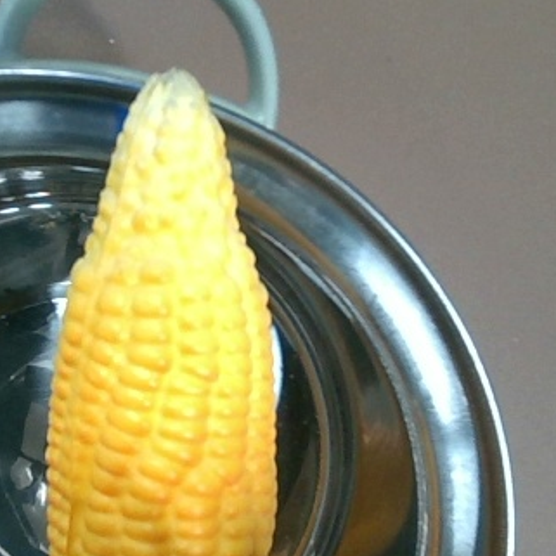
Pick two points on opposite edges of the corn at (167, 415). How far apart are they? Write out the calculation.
True size ≈ 4.0 cm
Edges: (49, 415), (274, 415)
Size in pixels = 274 - 49 = 225 px
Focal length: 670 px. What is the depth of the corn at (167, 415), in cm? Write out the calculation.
Depth = focal length × true size / size in pixels = 670 × 4.0 / 225 = 11.9 cm
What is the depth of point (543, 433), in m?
0.32
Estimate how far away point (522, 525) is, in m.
0.32
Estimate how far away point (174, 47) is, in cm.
27.3
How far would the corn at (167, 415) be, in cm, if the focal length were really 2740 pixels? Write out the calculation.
Depth = focal length × true size / size in pixels = 2740 × 4.0 / 225 = 48.7 cm
